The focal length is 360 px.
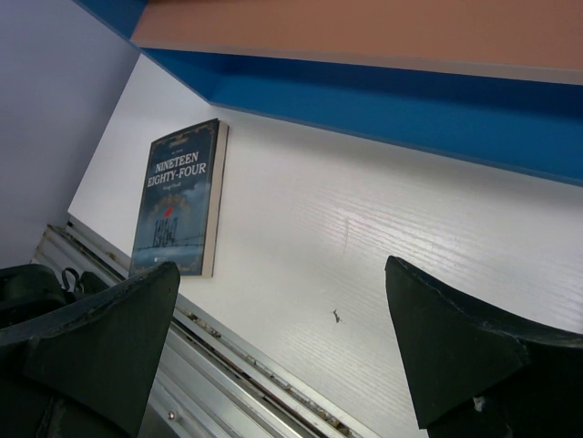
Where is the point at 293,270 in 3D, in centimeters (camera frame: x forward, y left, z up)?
(38.1, -0.1, -5.2)

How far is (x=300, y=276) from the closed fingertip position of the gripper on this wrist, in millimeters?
230

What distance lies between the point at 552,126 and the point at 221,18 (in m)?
0.30

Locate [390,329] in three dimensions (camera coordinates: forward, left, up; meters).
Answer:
(0.315, -0.086, -0.095)

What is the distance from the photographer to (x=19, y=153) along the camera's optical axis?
0.61m

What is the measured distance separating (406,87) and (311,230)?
6.92 inches

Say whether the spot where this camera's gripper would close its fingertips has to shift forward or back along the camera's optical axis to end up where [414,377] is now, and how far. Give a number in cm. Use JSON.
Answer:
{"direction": "back", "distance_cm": 3.3}

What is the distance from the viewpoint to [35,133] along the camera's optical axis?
0.62 m

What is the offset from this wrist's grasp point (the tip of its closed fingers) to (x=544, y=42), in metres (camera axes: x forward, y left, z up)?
(0.030, -0.132, 0.109)

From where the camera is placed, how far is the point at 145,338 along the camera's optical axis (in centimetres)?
11.6

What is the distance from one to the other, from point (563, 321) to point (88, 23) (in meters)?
0.79

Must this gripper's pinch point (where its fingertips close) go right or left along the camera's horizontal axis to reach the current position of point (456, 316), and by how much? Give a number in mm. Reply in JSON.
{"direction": "right", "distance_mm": 44}

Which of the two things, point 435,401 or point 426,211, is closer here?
point 435,401

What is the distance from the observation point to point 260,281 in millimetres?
399

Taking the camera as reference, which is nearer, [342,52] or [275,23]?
[342,52]

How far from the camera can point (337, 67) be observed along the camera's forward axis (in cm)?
41.6

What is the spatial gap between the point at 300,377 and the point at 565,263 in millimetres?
244

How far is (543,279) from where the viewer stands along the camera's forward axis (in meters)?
0.27

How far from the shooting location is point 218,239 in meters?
0.45

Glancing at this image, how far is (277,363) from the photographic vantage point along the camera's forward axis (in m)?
0.36

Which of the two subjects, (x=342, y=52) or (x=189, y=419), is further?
(x=189, y=419)

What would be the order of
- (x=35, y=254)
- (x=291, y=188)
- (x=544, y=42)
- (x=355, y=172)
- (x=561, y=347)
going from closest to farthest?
1. (x=561, y=347)
2. (x=544, y=42)
3. (x=355, y=172)
4. (x=291, y=188)
5. (x=35, y=254)

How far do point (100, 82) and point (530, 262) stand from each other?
2.410 ft

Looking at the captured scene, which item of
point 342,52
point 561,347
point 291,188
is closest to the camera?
point 561,347

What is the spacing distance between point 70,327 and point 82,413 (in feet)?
0.07

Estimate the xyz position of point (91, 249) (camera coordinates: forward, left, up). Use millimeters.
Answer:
(589, 332, -46)

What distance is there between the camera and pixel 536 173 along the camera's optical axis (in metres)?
0.29
